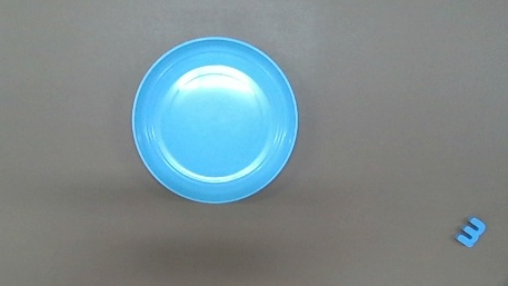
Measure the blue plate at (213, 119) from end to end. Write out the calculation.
Real size ≈ 19.7 cm
Endpoints: (215, 38), (215, 203)
Apparent size = 203 − 38 = 165 px
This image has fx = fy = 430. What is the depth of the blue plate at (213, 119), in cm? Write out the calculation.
Distance = focal length × real size / apparent size = 430 × 19.7 / 165 = 51.3 cm
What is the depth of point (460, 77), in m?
0.528
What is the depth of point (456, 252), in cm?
57.0
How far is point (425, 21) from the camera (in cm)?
51.5
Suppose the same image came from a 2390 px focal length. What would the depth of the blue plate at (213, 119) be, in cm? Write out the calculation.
Distance = focal length × real size / apparent size = 2390 × 19.7 / 165 = 285.4 cm
